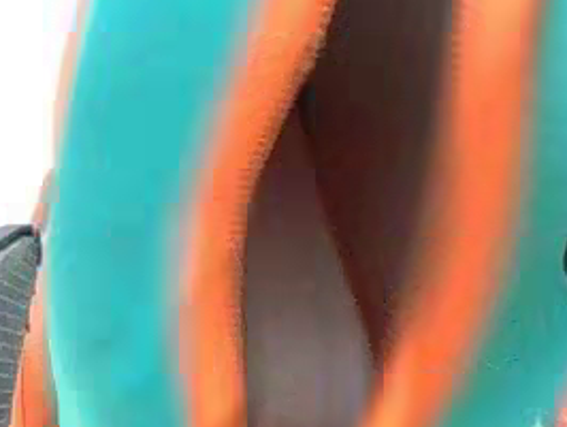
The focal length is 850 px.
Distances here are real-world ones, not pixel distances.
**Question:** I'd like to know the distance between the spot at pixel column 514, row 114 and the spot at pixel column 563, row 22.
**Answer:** 1.3 centimeters

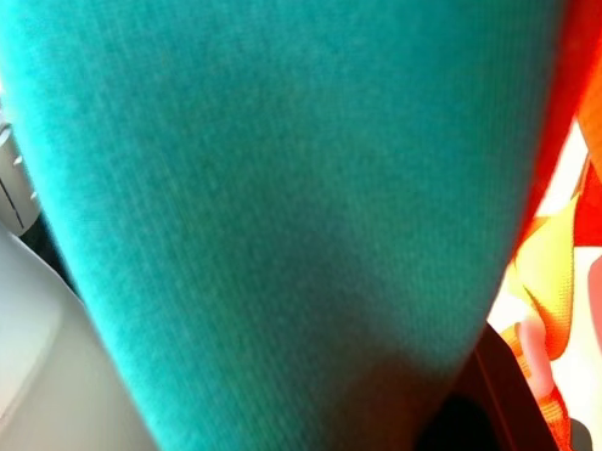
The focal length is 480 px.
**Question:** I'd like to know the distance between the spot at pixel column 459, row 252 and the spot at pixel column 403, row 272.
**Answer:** 0.7 centimeters

